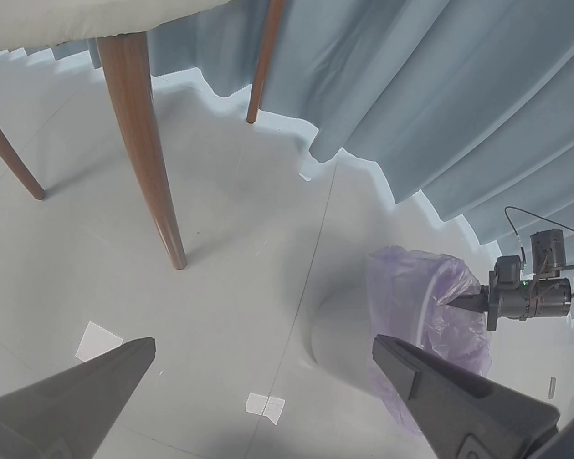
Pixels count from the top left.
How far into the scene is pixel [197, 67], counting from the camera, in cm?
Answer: It's about 61.9 centimeters away.
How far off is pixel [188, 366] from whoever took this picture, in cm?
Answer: The depth is 36.0 centimeters.
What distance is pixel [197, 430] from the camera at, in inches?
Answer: 12.6 inches or so.
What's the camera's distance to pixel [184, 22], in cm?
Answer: 42.0 centimeters from the camera.
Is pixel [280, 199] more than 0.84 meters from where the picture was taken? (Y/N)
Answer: N
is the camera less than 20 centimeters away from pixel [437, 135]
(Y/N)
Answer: N
